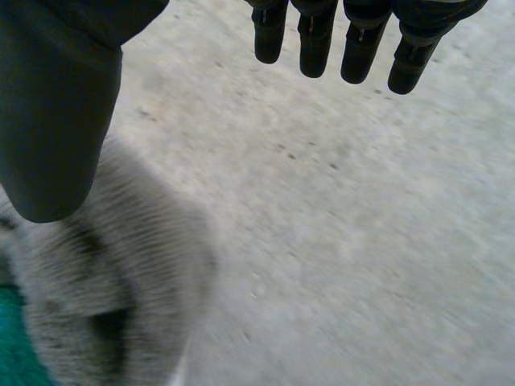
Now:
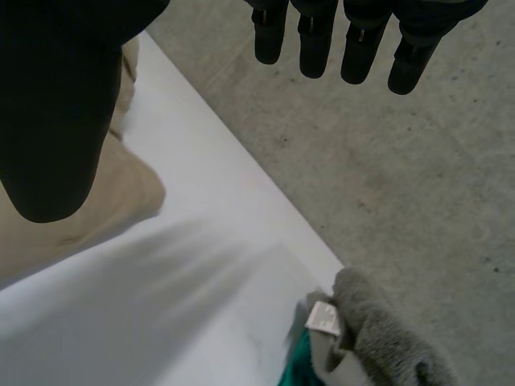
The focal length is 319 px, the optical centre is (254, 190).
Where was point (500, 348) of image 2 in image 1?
[311, 237]
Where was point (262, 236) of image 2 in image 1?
out of view
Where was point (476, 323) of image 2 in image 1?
[286, 218]
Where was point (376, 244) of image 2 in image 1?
[171, 158]
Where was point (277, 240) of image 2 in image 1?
out of view
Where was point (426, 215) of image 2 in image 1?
[214, 111]
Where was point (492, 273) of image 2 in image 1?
[288, 160]
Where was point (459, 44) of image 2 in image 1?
out of view
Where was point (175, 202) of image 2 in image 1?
out of view
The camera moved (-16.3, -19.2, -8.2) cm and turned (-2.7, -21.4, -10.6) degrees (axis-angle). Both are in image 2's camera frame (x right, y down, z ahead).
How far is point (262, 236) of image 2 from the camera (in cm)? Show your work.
Match in image 1: out of view, so can't triangulate
Depth ≈ 45.2 cm
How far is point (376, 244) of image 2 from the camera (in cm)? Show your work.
Match in image 1: (171, 158)
Lens distortion: small
Corrected for the turn = (171, 158) rotated by (2.7, 21.4, 10.6) degrees = (300, 140)
Shift in y = 140 - 244 = -104 px
Pixels from centre = 140 - 190 = -50 px
Depth = (focal length × move down - pixels from centre × move ahead) / shift = (319 × (-19.2) - (-50) × (-8.2)) / (-104) = (-6124.8 - 410) / (-104) = -6534.8 / (-104) = 62.8 cm
